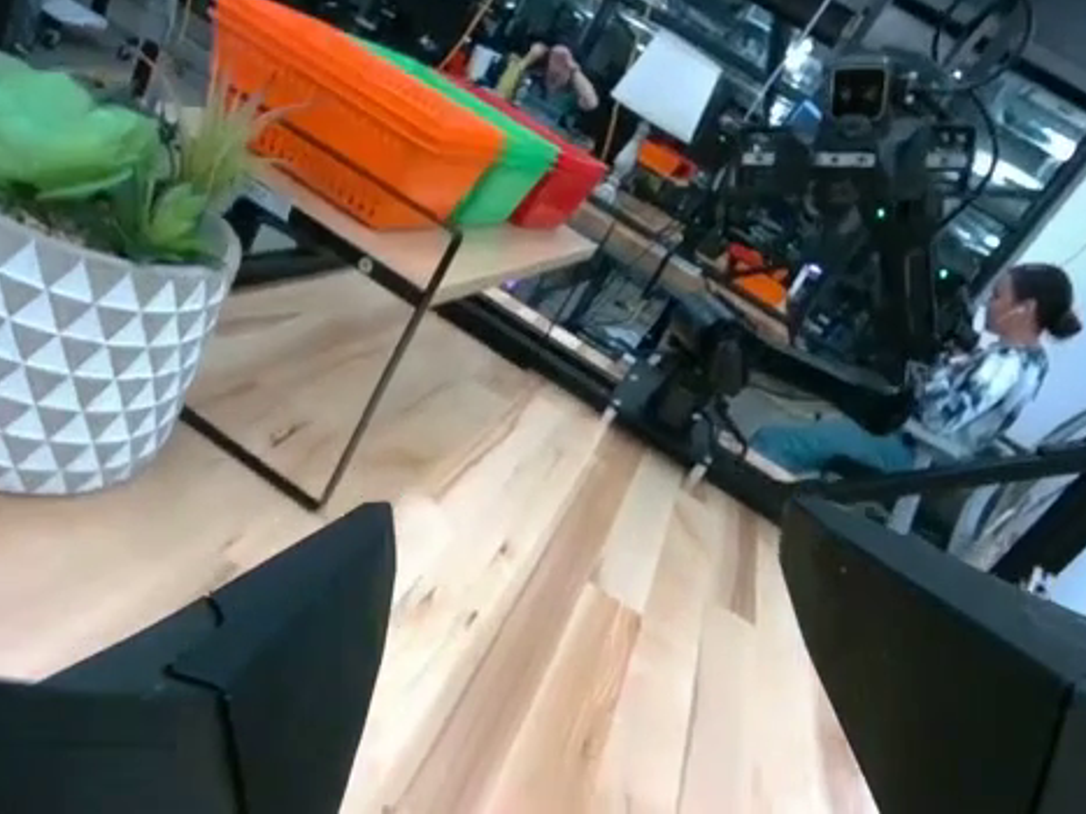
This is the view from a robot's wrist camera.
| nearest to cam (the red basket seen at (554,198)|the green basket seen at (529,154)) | green basket |
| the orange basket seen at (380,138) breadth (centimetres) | 8 |
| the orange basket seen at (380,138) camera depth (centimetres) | 39 |
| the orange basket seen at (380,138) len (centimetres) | 16 |
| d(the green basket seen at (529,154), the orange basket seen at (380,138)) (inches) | 7 |
